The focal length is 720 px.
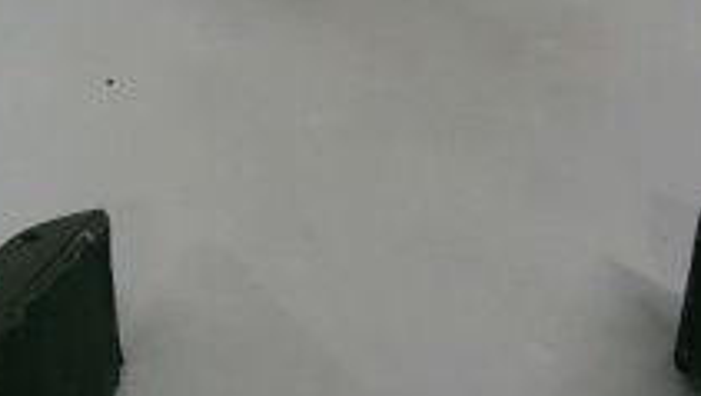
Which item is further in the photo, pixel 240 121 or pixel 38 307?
pixel 240 121

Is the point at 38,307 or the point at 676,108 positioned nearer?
the point at 38,307

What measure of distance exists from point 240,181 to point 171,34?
33 millimetres

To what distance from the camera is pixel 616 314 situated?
0.106 m

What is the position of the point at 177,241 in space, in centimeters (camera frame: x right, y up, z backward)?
(-2.7, -0.7, -11.1)

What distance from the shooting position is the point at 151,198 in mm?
114

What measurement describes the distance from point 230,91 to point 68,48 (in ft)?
0.103

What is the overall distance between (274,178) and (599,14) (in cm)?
6.7

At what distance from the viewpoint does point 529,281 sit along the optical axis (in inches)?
4.27

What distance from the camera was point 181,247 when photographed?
0.110 m

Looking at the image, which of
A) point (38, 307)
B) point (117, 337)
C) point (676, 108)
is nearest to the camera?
point (38, 307)

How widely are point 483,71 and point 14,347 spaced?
8.9 cm

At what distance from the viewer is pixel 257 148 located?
119mm

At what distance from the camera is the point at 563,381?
10.1 centimetres

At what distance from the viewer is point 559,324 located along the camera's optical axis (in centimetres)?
10.5

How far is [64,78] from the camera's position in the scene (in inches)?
4.92

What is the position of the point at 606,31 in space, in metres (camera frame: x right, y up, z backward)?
(0.046, 0.030, -0.131)

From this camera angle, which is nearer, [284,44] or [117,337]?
[117,337]

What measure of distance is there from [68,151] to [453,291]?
0.066m

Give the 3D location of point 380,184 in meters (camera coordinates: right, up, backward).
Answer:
(0.005, 0.002, -0.116)

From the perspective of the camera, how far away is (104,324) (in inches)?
3.41

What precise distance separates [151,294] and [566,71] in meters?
0.079

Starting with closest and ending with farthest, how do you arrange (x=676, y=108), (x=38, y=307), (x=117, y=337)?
(x=38, y=307), (x=117, y=337), (x=676, y=108)
